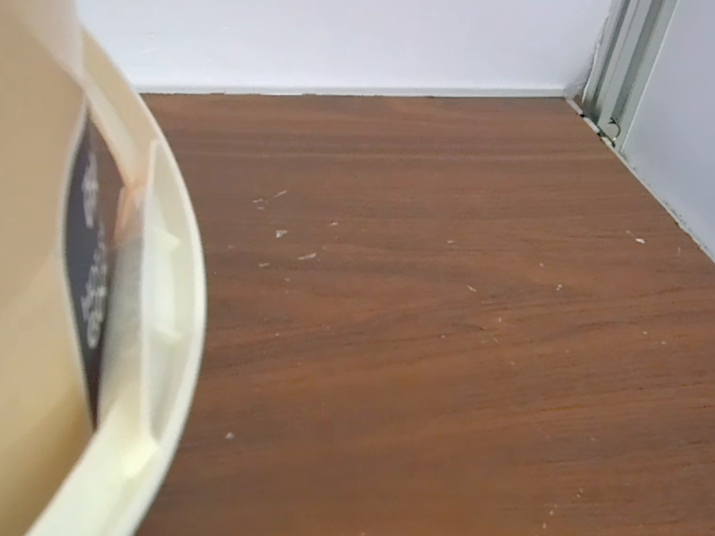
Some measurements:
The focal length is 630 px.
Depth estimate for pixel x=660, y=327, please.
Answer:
The depth is 0.311 meters.
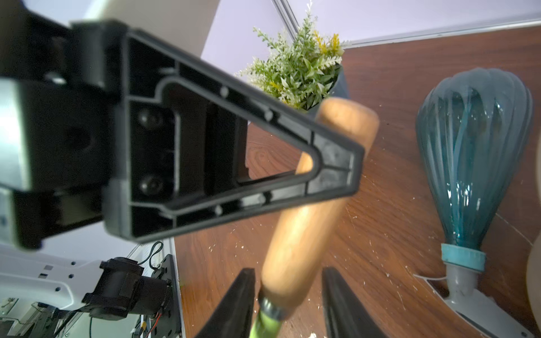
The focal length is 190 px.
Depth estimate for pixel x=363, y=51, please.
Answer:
The depth is 0.491 meters.
